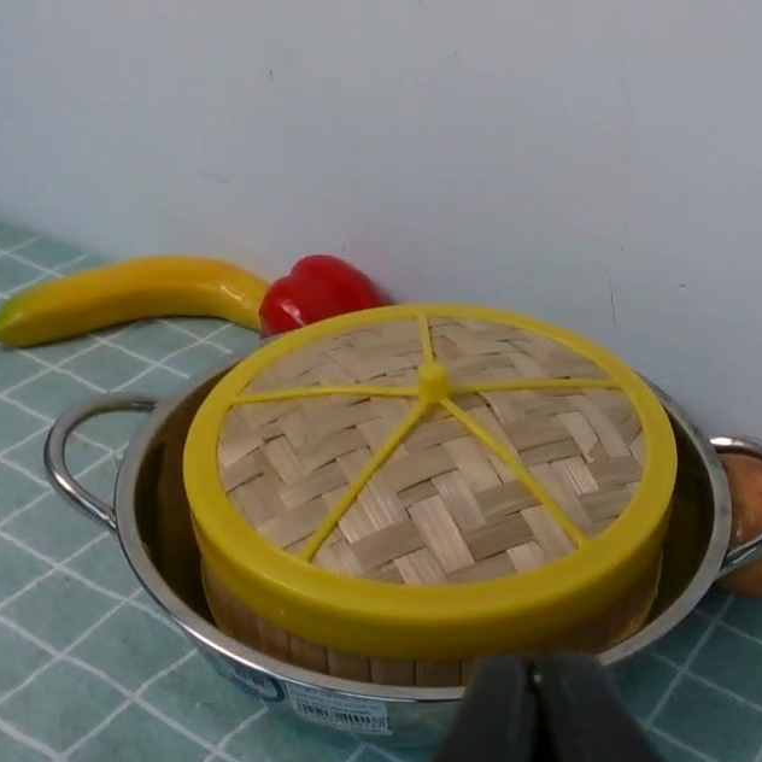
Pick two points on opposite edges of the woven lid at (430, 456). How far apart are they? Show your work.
Real size ≈ 21.9 cm
Endpoints: (187, 472), (672, 441)
Apparent size = sqrt((672 - 187)^2 + (472 - 441)^2) = 486 px
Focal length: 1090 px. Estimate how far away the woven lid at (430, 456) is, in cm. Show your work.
Depth = focal length * real size / apparent size = 1090 * 21.9 / 486 = 49.1 cm
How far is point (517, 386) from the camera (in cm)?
51.2
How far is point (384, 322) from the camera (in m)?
0.57
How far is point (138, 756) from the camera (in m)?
0.47
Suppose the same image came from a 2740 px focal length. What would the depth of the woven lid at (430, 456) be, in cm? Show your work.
Depth = focal length * real size / apparent size = 2740 * 21.9 / 486 = 123.5 cm
